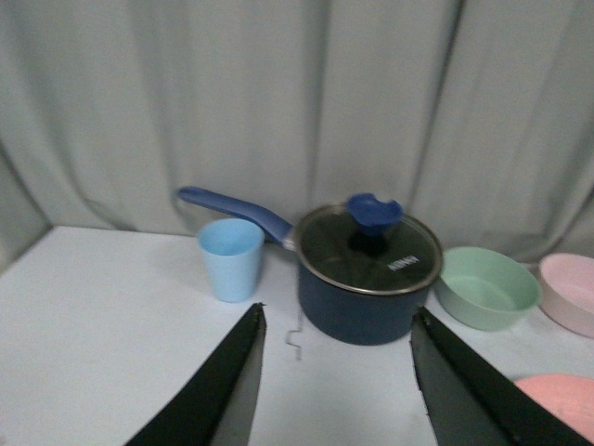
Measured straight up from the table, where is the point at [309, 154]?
Roughly 16.4 cm.
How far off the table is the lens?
Roughly 34.7 cm.
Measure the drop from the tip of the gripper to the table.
Roughly 27.2 cm.
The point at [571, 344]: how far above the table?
Roughly 0.0 cm.
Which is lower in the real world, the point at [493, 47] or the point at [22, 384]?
The point at [22, 384].
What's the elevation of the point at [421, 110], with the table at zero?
Roughly 22.8 cm.
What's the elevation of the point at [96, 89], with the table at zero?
Roughly 23.5 cm.
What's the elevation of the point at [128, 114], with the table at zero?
Roughly 20.7 cm.
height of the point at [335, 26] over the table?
Roughly 30.7 cm.
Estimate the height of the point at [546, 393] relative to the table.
Roughly 2.6 cm.
